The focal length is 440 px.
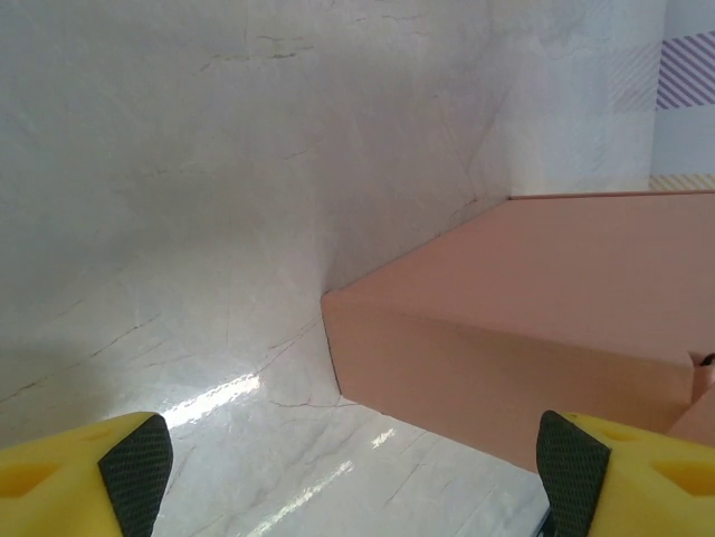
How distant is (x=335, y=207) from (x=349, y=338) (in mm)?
43

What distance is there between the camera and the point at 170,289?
4.22 inches

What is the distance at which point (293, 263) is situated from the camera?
0.444 ft

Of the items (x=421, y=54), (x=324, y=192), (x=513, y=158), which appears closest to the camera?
(x=324, y=192)

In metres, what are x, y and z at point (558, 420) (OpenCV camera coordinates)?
(0.041, 0.029, 0.086)

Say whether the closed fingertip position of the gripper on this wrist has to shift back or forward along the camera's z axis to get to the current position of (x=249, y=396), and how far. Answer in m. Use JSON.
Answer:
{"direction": "forward", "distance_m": 0.036}

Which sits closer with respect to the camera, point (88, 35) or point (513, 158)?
point (88, 35)

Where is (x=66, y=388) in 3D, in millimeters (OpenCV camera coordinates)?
(-61, 25, 93)

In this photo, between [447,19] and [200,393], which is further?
[447,19]

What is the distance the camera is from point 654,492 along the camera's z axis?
0.197ft

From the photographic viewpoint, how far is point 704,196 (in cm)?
18.1

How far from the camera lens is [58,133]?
8.6cm

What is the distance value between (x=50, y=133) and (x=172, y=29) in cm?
3.7

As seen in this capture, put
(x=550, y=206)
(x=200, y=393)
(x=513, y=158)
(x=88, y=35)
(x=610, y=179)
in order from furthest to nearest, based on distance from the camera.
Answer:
(x=610, y=179)
(x=513, y=158)
(x=550, y=206)
(x=200, y=393)
(x=88, y=35)

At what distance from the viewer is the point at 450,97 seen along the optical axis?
0.19 metres

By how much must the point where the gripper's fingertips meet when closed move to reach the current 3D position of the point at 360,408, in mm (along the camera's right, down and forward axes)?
(3, 18, 76)

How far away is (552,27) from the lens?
10.47 inches

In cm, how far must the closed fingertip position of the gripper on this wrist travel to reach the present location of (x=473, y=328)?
4.1

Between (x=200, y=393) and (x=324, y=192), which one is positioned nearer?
(x=200, y=393)

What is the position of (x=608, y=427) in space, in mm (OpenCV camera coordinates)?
(48, 29, 80)

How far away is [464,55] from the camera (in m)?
0.20

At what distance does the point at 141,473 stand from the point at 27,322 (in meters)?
0.04

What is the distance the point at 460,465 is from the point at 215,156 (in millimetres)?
212

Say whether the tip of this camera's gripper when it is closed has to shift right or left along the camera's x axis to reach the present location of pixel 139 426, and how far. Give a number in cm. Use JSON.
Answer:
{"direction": "left", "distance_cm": 4.0}

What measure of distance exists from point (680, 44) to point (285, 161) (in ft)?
2.24

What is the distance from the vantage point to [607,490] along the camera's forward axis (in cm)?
7.0

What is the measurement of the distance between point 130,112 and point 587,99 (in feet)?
1.13
